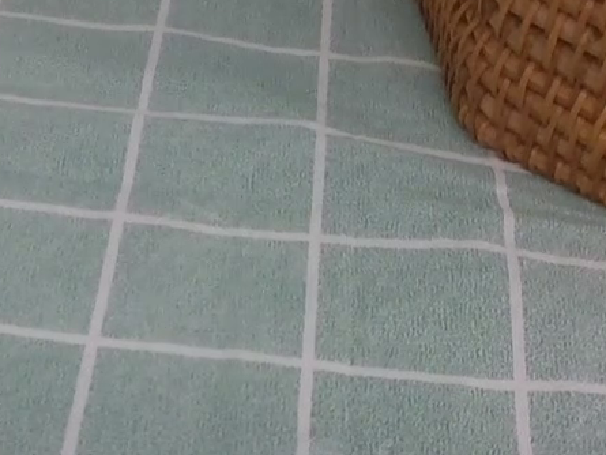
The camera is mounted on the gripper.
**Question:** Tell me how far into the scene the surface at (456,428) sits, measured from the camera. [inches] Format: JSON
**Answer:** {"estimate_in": 10.4}

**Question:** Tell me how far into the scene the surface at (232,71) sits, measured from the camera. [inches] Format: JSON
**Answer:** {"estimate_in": 13.8}

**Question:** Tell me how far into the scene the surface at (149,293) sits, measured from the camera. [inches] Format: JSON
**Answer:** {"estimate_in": 11.1}

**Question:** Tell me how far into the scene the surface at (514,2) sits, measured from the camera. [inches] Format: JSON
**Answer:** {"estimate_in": 12.4}

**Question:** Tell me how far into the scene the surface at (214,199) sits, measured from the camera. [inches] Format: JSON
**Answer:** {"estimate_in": 12.2}

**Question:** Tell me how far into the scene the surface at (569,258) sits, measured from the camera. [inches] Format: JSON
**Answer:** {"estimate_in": 12.2}

